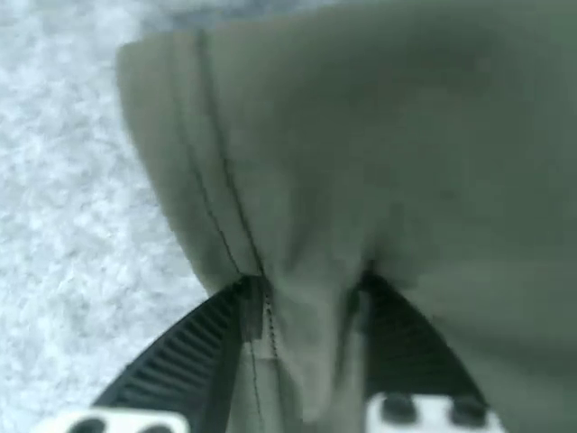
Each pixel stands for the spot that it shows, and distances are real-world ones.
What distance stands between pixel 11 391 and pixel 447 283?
153 millimetres

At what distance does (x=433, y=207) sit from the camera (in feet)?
0.355

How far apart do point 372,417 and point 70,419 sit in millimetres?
54

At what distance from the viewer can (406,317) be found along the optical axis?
0.340ft

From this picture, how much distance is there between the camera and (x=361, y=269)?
0.380 ft

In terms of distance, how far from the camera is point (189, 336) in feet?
0.330

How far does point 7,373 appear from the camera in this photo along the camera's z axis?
142 millimetres

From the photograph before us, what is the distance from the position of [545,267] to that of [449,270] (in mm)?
24

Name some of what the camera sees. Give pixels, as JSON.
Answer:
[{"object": "olive fabric", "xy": [306, 226]}]

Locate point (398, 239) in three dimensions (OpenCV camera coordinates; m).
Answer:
(0.031, 0.006, 0.112)

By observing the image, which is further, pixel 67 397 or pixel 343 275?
pixel 67 397

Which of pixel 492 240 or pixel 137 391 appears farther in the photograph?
pixel 492 240

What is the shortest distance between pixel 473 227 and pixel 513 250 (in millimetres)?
12

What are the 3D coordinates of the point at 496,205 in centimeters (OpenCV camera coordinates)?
(5.4, -0.3, 10.6)

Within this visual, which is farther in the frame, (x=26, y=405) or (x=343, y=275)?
(x=26, y=405)

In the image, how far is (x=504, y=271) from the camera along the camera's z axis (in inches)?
4.31

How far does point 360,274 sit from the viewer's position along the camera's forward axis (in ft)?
0.381

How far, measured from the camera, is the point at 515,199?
0.343 ft
